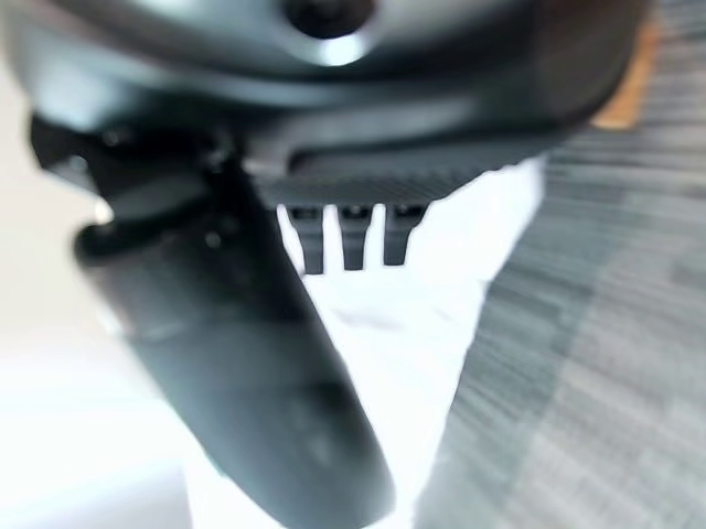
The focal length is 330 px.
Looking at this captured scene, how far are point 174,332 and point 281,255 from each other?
2.4cm

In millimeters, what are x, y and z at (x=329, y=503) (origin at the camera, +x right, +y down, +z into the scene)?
(-5, 53, 77)

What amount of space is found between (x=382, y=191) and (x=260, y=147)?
0.03 metres

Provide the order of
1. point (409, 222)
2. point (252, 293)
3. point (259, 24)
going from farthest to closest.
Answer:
1. point (409, 222)
2. point (252, 293)
3. point (259, 24)

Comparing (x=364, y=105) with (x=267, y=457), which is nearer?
(x=364, y=105)

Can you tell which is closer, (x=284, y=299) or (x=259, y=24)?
(x=259, y=24)

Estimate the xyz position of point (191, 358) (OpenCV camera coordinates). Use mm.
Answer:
(-30, 16, 63)

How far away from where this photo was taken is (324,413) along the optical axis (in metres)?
0.07

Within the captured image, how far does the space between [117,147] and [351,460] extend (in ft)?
0.26

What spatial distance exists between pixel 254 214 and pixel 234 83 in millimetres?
22

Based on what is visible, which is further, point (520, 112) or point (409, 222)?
point (409, 222)

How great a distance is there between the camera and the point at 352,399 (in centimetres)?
7.9

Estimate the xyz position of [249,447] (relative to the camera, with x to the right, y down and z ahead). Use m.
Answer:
(-0.022, 0.037, 0.071)

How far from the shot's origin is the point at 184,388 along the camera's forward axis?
0.212ft

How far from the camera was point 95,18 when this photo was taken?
0.04 m

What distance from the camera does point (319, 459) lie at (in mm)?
74

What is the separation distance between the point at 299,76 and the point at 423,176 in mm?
32

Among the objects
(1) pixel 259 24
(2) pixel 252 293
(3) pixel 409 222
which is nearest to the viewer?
(1) pixel 259 24

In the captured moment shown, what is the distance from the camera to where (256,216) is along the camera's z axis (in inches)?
2.48

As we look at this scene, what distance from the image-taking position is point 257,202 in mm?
64

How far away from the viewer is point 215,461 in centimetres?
7.1

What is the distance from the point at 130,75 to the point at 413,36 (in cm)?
3.9

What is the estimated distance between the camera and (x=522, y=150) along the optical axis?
2.37 inches
